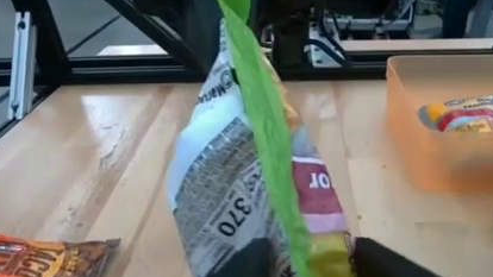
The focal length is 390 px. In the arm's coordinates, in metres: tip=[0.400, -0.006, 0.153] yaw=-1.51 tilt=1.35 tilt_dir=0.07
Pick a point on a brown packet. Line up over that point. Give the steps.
Brown packet: at (2, 271)
Spot straight below the gripper: (311, 251)
Offset right in the image: about -0.208 m
Offset up in the image: about 0.113 m (as if seen from straight overhead; perspective puts the point's pixel below the landing spot)
Image right, in the arm's axes = (cos(yaw), sin(yaw)) = (cos(-1.51), sin(-1.51)) = (0.061, -0.998)
Image up, in the arm's axes = (-sin(yaw), cos(yaw)) = (0.998, 0.061)
Move = offset right * image right + offset up * image up = -0.208 * (0.061, -0.998) + 0.113 * (0.998, 0.061) = (0.100, 0.214) m
Target = tip + move = (0.400, -0.006) + (0.100, 0.214) = (0.500, 0.208) m
Length of the move = sqrt(0.100^2 + 0.214^2) = 0.236 m
Lined up before the move (within 0.02 m)? 0.236 >= 0.02, so no
